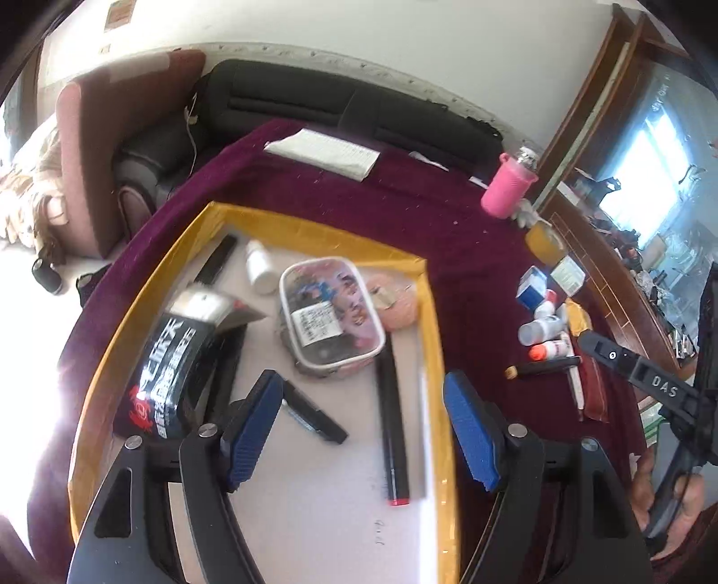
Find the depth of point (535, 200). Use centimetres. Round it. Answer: approx. 146 centimetres
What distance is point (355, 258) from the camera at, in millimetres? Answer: approx. 259 millimetres
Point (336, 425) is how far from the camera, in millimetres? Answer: approx. 170 millimetres
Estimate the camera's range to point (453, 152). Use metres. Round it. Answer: approx. 1.31 metres
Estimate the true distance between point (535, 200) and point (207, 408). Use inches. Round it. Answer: approx. 77 inches
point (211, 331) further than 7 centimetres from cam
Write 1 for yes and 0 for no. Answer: 1
